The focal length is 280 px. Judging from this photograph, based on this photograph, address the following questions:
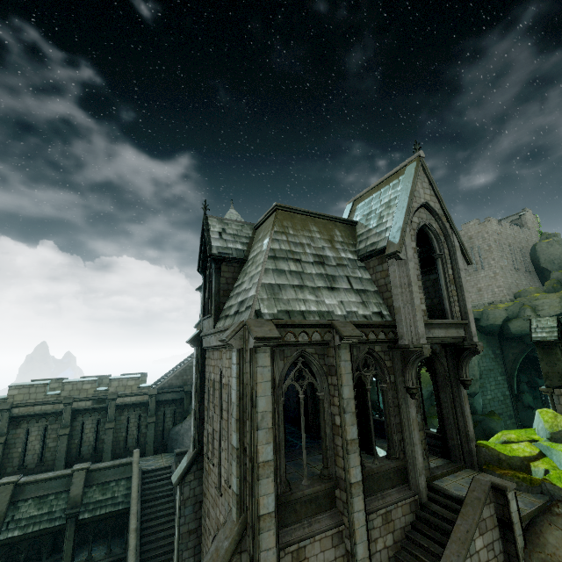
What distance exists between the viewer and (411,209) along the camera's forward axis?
516 inches

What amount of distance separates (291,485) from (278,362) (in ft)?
13.2

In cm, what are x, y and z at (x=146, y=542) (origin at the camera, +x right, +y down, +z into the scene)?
(-778, 1508, 1622)

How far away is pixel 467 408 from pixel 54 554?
2714 centimetres

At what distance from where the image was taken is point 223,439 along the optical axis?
11.2 metres

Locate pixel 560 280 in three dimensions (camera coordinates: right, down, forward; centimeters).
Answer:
(3400, -5, 3416)

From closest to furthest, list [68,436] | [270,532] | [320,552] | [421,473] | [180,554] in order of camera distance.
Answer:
[270,532], [320,552], [421,473], [180,554], [68,436]

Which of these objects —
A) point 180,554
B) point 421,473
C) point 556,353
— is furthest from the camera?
point 556,353

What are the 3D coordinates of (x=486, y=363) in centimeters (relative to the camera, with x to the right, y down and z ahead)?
(2446, 986, 3338)

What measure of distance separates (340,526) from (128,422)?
20134 mm

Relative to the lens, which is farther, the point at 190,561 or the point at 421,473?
the point at 190,561

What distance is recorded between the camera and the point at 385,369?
1188 cm

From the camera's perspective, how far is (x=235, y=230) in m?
15.5

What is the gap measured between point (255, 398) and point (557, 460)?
12689 millimetres

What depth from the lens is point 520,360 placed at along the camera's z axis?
1332 inches

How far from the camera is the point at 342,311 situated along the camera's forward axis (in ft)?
37.2

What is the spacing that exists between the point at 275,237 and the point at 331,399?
6.98 metres

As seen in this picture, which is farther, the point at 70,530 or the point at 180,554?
the point at 70,530

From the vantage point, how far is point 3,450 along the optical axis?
62.0 ft

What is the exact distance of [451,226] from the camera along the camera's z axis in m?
14.2

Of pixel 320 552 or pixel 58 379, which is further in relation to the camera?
pixel 58 379

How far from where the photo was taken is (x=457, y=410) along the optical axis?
43.1ft

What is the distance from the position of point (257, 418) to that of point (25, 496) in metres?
18.9
